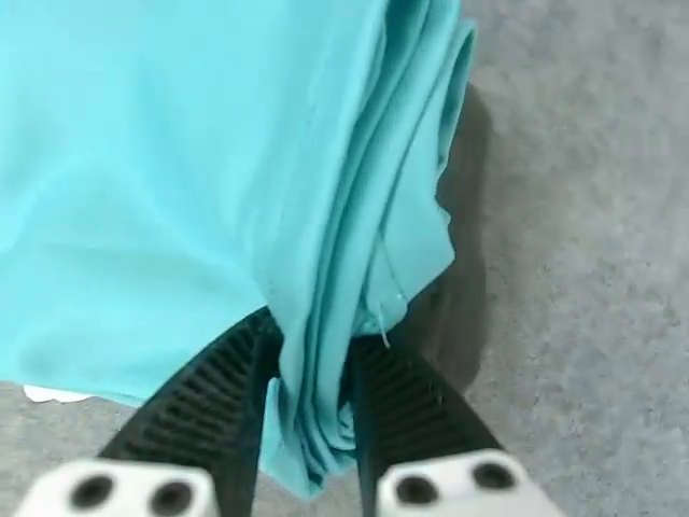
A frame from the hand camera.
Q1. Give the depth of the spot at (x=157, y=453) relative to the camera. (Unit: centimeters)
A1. The distance from the camera to the spot at (x=157, y=453) is 8.2cm.

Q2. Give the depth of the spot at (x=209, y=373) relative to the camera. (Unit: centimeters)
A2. The distance from the camera to the spot at (x=209, y=373) is 10.3cm.

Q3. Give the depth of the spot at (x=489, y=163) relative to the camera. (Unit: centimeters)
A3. The distance from the camera to the spot at (x=489, y=163) is 21.4cm.

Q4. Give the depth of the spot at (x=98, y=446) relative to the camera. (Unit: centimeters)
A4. The distance from the camera to the spot at (x=98, y=446) is 22.8cm.

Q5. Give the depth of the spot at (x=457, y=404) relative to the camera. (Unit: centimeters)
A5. The distance from the camera to the spot at (x=457, y=404) is 9.6cm.

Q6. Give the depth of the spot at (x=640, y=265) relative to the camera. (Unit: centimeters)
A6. The distance from the camera to the spot at (x=640, y=265) is 22.9cm.

